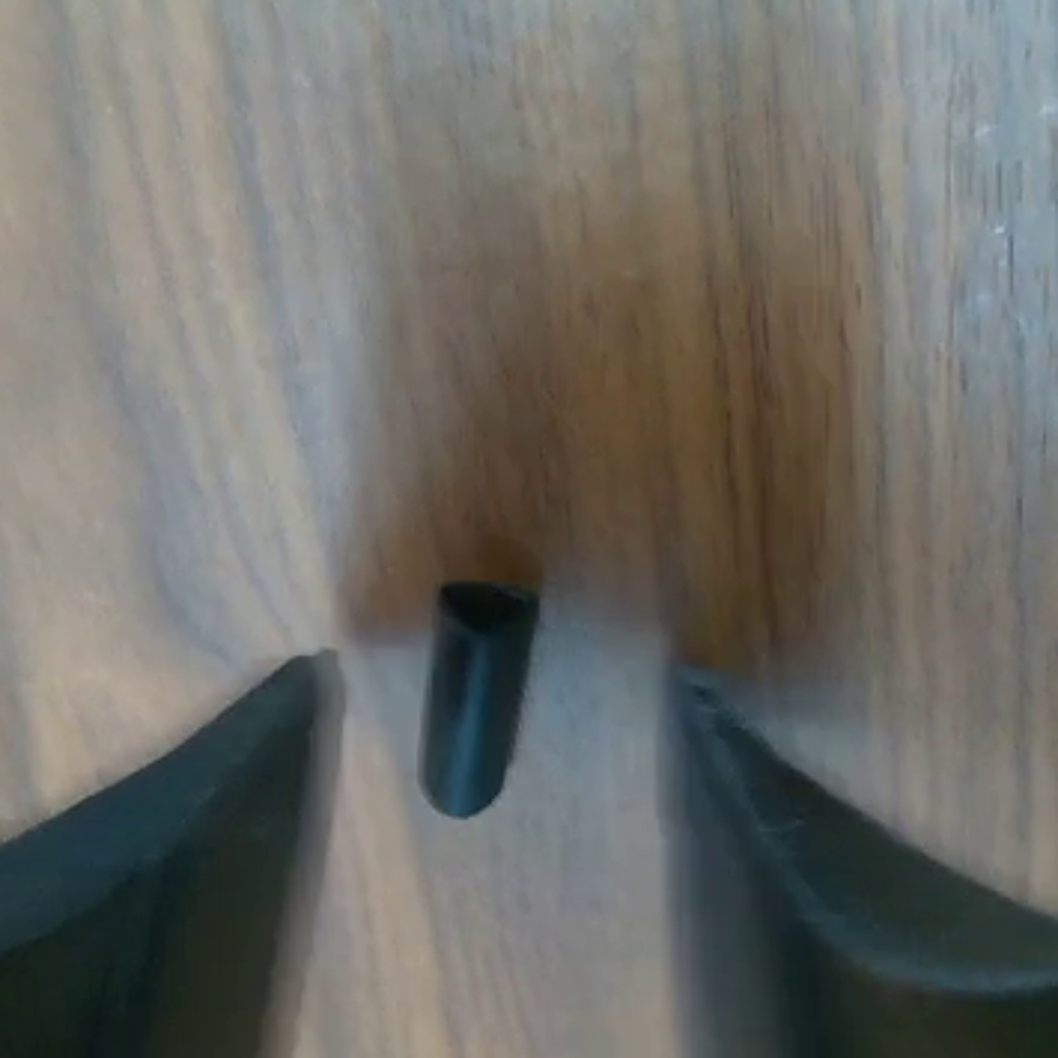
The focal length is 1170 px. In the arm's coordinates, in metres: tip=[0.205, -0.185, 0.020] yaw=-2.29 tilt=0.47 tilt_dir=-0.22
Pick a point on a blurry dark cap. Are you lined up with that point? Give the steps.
Blurry dark cap: pixel (472, 698)
Going straight down, the gripper lands at: (494, 687)
Error right in the picture ≈ -0.002 m
Error up in the picture ≈ -0.001 m
Picture right, in the arm's axes = (cos(yaw), sin(yaw)) = (cos(-2.29), sin(-2.29)) = (-0.659, -0.752)
Picture up, in the arm's axes = (-sin(yaw), cos(yaw)) = (0.752, -0.659)
Move = error right × picture right + error up × picture up = -0.002 × (-0.659, -0.752) + (-0.001) × (0.752, -0.659) = (0.001, 0.002) m
Goal = tip + move = (0.205, -0.185) + (0.001, 0.002) = (0.206, -0.183) m
Length of the move = √(0.001² + 0.002²) = 0.002 m
Lined up (within 0.02 m)? 0.002 < 0.02, so yes
